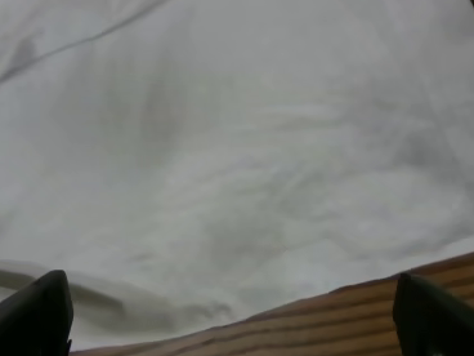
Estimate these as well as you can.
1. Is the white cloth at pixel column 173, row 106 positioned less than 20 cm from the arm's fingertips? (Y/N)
Y
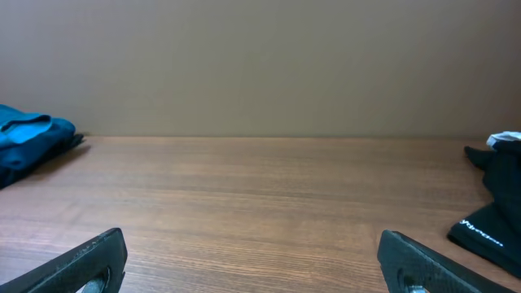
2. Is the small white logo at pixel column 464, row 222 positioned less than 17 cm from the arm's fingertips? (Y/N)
N
